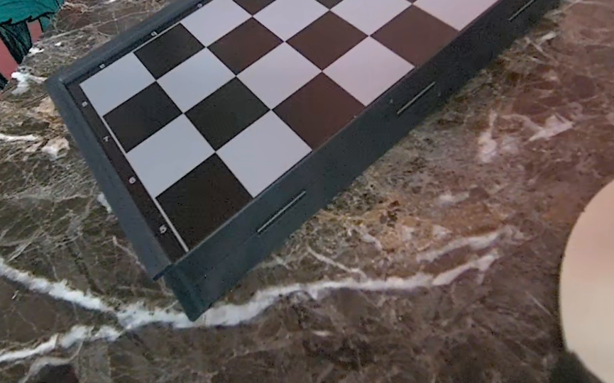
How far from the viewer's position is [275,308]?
0.190 m

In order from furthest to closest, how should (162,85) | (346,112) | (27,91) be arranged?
(27,91) → (162,85) → (346,112)

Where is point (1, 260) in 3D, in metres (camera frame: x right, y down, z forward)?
(-0.139, 0.028, 0.225)

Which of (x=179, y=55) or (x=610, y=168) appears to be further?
(x=179, y=55)

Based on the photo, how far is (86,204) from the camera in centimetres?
23.3

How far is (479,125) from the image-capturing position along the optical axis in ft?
0.707

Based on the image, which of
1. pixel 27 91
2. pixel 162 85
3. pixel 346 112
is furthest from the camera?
pixel 27 91

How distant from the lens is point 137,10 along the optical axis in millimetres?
312

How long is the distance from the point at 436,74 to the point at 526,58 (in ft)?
0.205

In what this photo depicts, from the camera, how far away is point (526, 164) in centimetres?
20.1

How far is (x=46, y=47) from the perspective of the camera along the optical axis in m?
0.306

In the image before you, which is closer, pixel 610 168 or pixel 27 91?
pixel 610 168

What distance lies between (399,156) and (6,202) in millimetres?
194

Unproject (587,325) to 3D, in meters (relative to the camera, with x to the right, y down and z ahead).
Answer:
(0.092, 0.039, 0.163)

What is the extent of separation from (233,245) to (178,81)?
0.256ft

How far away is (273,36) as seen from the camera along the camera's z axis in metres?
0.217

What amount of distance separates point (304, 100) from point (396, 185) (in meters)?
0.053

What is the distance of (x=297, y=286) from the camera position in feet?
0.633

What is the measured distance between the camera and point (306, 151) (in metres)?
0.179

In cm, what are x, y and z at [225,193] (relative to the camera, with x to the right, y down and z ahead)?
(-3.0, 0.0, 17.6)

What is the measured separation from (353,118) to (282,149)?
0.030 metres

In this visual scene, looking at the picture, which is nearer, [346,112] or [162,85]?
[346,112]

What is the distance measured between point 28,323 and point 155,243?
0.081m
